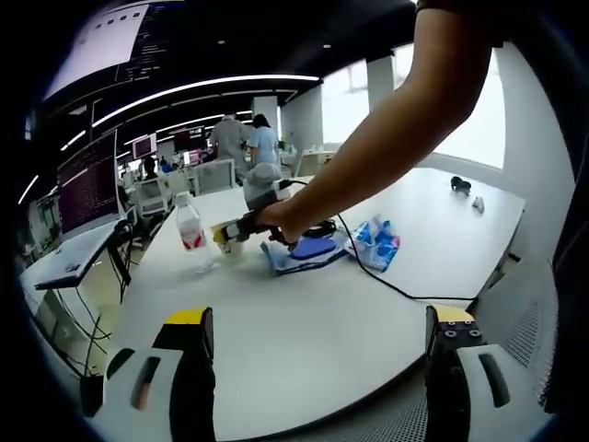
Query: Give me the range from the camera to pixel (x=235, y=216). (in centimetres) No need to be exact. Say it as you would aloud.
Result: Sixty-seven centimetres.
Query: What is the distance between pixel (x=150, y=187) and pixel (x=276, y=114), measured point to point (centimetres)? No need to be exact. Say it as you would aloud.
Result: Four hundred fifty-three centimetres.
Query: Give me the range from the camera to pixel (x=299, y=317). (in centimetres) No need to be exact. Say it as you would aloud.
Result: Twenty-eight centimetres.
